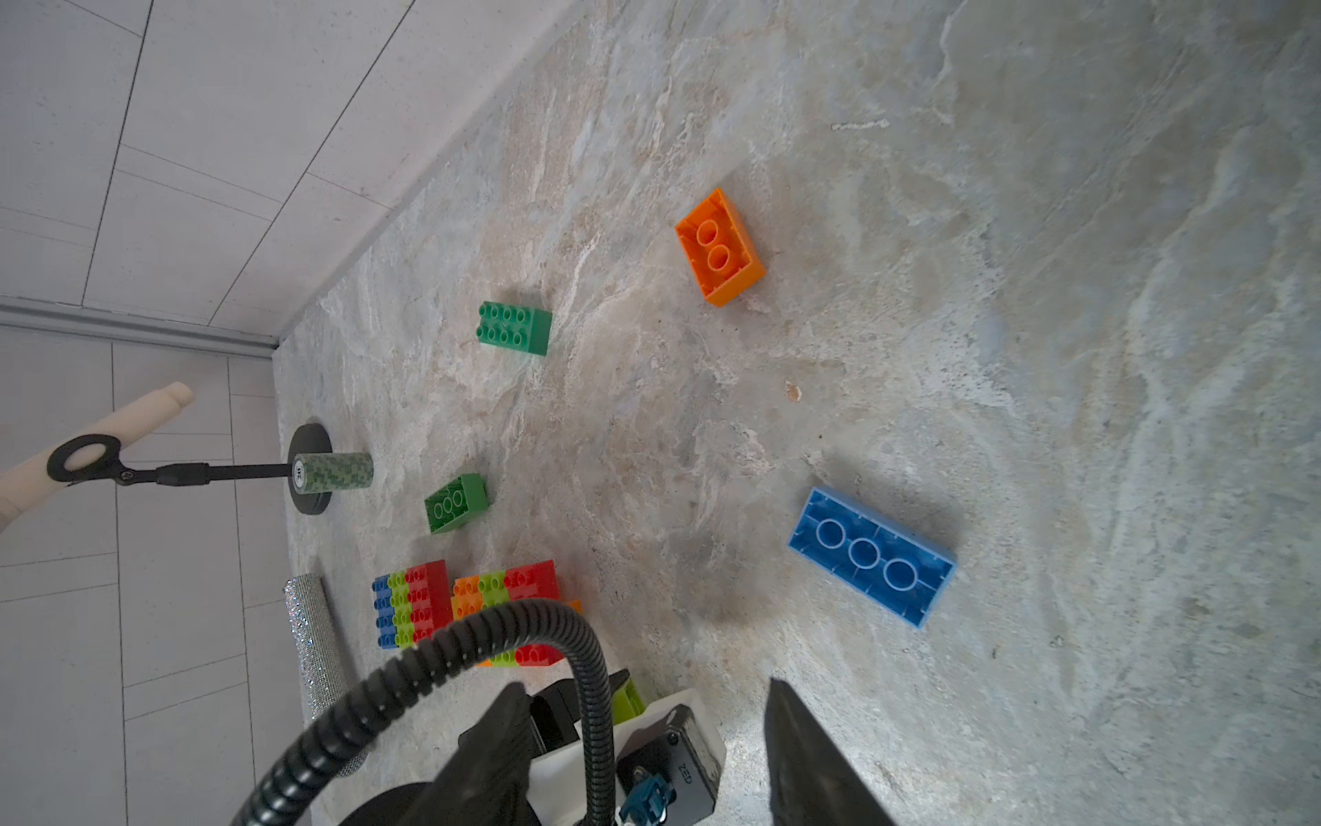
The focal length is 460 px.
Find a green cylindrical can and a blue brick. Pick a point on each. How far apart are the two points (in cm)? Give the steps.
Green cylindrical can: pixel (323, 471), depth ≈ 50.8 cm
Blue brick: pixel (896, 566), depth ≈ 20.7 cm
Offset in the image plane ≈ 46.3 cm
Depth offset = 50.8 - 20.7 = 30.1 cm
Total distance = √(offset in the image plane² + depth offset²) = √(46.3² + 30.1²) = 55.2 cm
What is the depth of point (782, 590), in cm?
25.9
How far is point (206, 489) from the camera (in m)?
0.687
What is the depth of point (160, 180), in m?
0.423
